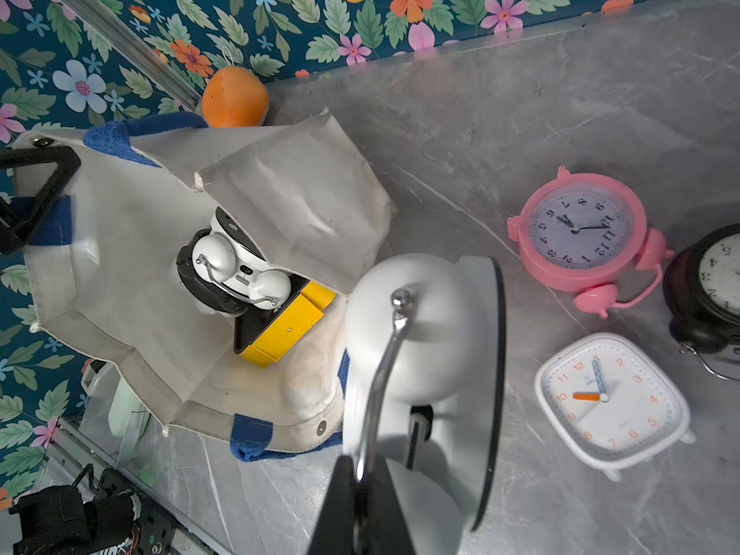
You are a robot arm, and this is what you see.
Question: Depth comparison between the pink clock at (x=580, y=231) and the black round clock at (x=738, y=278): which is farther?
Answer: The pink clock.

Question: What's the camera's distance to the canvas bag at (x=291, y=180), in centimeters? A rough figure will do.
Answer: 26 centimeters.

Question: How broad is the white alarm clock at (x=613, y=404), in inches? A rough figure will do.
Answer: 4 inches.

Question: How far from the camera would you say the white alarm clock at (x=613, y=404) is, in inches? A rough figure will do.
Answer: 12 inches.

